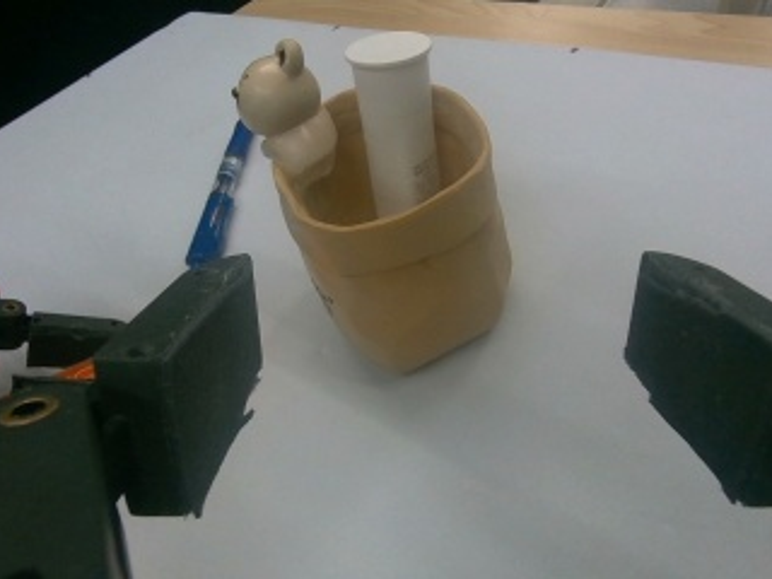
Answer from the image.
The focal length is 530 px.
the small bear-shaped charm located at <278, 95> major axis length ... 4 cm.
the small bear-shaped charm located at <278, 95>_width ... 2 cm.
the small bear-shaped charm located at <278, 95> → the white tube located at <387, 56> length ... 3 cm.
